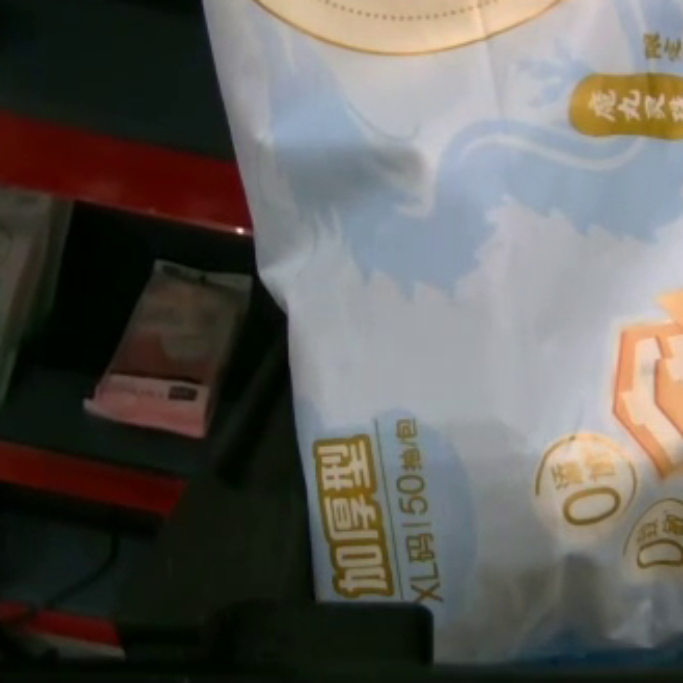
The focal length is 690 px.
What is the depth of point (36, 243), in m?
0.73
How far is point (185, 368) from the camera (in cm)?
75.0
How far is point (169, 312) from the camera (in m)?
0.79
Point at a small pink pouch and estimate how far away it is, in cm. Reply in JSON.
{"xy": [175, 341], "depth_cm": 76.7}
